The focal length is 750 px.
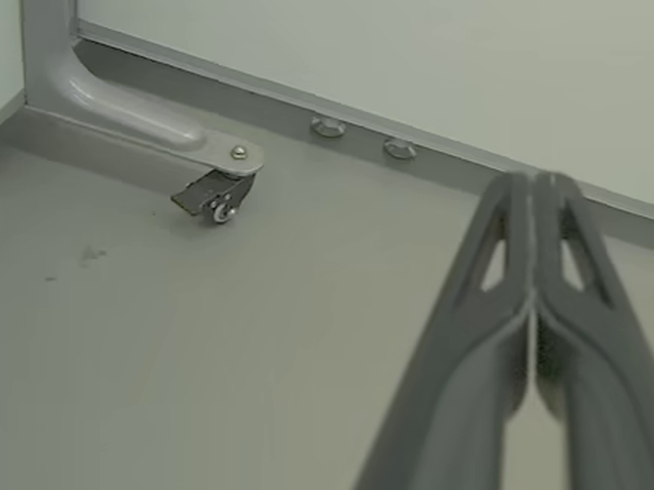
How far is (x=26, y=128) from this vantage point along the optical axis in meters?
0.766

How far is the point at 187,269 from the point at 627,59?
0.442 meters

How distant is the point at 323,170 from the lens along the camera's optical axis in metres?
0.816

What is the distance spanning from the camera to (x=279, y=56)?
74.8 cm

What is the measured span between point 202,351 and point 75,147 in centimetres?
25.0

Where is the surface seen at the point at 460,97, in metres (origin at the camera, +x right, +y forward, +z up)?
(0.132, 0.732, 0.146)

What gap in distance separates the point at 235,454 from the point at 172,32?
0.403 metres

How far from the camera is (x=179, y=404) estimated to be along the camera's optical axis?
1.995 ft

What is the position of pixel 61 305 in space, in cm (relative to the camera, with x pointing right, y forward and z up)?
(-19.8, 64.8, -4.4)

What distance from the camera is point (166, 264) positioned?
69.4cm

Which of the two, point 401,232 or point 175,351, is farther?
point 401,232

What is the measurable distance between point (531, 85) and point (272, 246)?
29.1cm

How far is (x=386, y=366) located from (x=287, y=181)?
23.4cm

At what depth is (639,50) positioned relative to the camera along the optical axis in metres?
0.649

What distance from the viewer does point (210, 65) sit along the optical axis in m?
0.776

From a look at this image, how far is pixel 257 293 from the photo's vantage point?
0.690 m

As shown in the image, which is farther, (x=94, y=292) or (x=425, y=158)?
(x=425, y=158)

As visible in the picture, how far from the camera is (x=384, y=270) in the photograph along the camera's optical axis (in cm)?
73.7

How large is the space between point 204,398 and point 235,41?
338mm

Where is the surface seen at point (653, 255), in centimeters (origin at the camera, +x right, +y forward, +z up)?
(37.9, 82.6, -1.7)

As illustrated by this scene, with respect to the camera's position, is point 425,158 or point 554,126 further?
point 425,158
